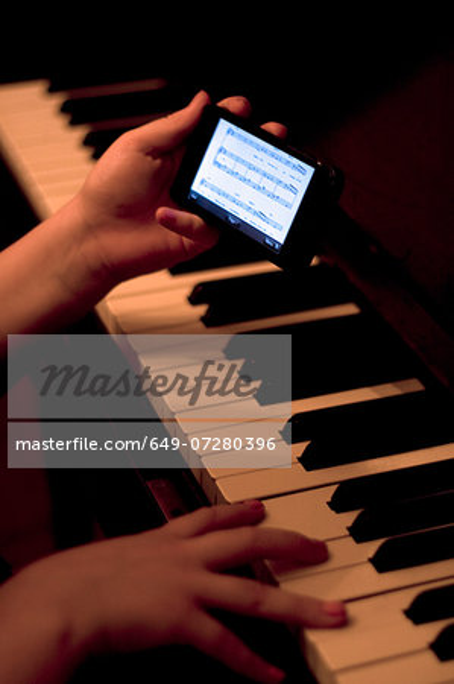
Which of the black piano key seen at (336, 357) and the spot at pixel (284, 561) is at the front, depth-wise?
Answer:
the spot at pixel (284, 561)
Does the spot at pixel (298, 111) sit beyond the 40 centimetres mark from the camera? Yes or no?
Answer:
yes
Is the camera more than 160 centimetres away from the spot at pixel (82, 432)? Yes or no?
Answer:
no
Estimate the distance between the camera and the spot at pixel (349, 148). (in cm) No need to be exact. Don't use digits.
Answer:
eighty-two centimetres
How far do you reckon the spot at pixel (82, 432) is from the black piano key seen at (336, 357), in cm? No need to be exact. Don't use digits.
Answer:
twenty-one centimetres
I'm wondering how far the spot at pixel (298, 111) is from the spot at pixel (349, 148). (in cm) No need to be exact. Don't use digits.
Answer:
eight centimetres
